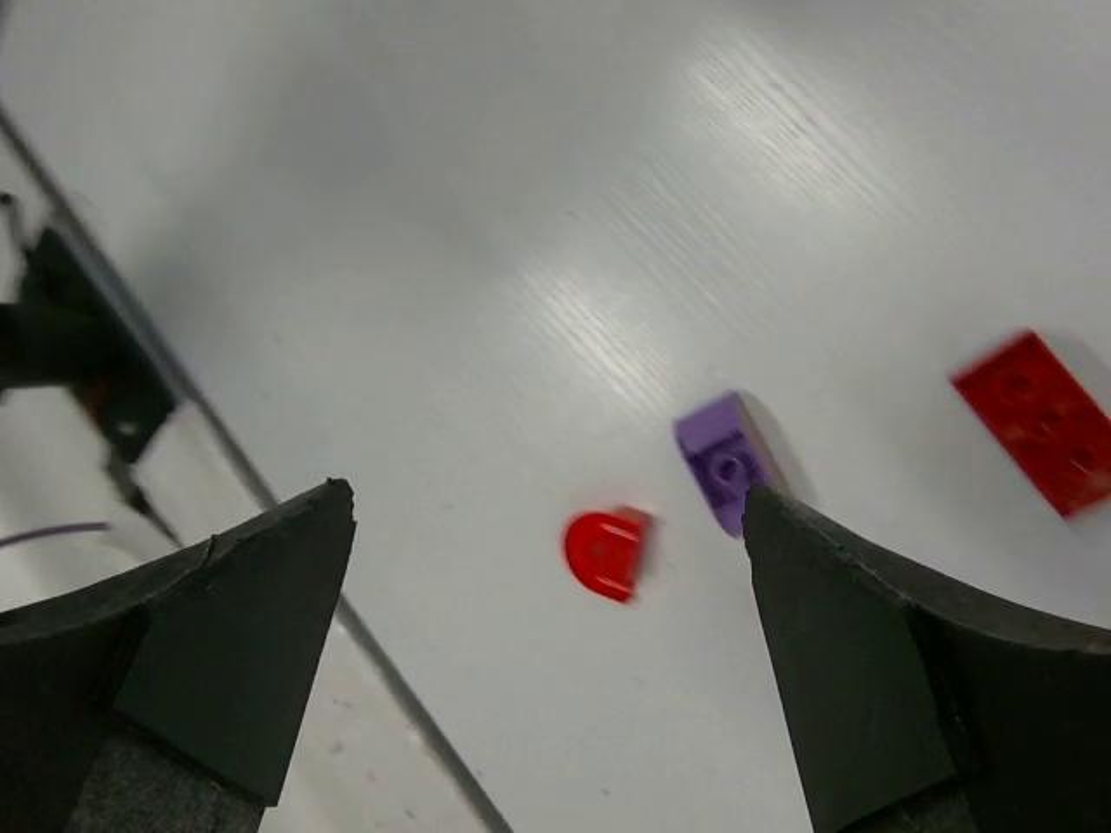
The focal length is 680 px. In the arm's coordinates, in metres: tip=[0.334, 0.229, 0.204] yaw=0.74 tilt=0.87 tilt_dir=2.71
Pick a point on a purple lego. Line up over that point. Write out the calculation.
Purple lego: at (719, 441)
Going straight down, the gripper lands at: (726, 421)
Error right in the picture ≈ -0.003 m
Error up in the picture ≈ -0.009 m
Picture right, in the arm's axes = (cos(yaw), sin(yaw)) = (cos(0.74), sin(0.74)) = (0.738, 0.674)
Picture up, in the arm's axes = (-sin(yaw), cos(yaw)) = (-0.674, 0.738)
Move = error right × picture right + error up × picture up = -0.003 × (0.738, 0.674) + (-0.009) × (-0.674, 0.738) = (0.004, -0.009) m
New position = tip + move = (0.334, 0.229) + (0.004, -0.009) = (0.338, 0.220) m
Distance to move = √(0.004² + (-0.009)²) = 0.010 m
Lined up already (within 0.02 m)? 0.010 < 0.02, so yes
